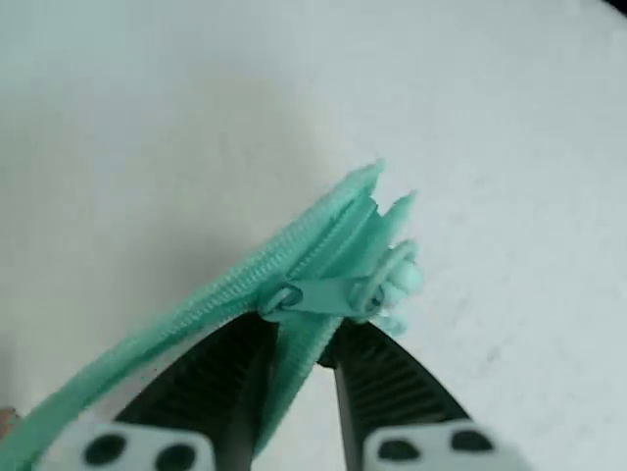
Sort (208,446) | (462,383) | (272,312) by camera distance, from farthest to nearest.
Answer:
(462,383)
(272,312)
(208,446)

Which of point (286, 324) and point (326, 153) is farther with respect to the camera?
point (326, 153)

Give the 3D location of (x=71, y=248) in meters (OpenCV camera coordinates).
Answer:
(-0.168, 0.009, 0.297)

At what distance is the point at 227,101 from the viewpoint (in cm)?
31.6

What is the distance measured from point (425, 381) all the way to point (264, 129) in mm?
251

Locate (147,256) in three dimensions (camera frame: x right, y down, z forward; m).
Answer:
(-0.118, 0.014, 0.299)

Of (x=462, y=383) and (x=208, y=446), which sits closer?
(x=208, y=446)

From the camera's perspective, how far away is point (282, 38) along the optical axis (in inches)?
12.73

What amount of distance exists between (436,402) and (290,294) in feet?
0.166

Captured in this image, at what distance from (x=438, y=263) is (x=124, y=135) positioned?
237mm

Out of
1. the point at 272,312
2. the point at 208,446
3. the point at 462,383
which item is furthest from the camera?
the point at 462,383

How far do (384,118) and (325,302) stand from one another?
0.229 m

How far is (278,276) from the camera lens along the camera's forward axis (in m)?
0.130

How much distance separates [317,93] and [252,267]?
0.223m

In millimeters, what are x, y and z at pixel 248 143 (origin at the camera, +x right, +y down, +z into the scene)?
(-53, -65, 313)

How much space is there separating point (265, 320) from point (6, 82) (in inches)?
12.06

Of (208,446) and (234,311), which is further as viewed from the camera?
(234,311)

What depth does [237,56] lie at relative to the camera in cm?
32.0

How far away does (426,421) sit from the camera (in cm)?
8.6

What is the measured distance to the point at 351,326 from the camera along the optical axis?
127 millimetres

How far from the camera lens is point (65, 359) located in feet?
0.941

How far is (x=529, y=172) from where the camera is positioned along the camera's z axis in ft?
1.055

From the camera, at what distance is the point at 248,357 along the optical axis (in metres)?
0.108
